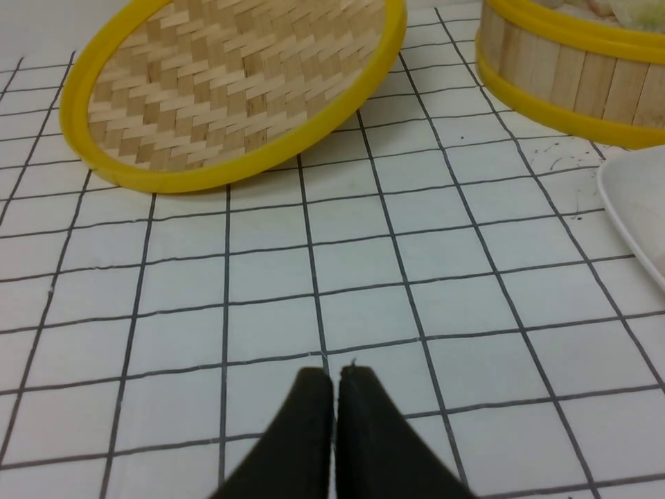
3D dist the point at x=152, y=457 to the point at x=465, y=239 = 19.7cm
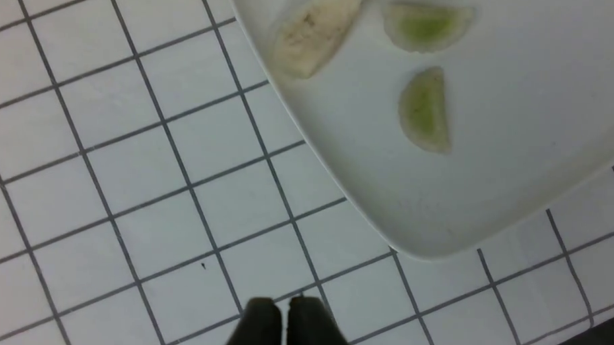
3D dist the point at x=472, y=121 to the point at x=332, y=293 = 12.8cm
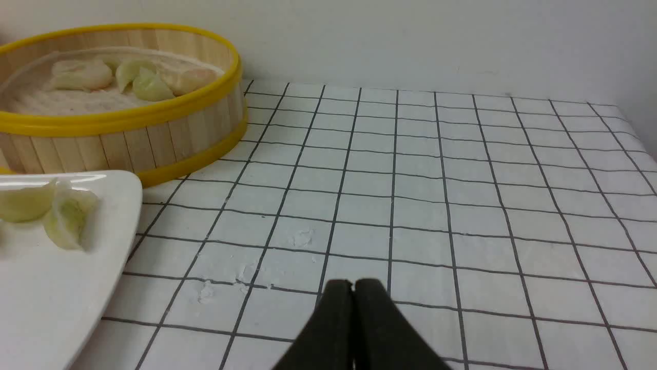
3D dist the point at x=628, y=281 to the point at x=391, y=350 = 33.2cm
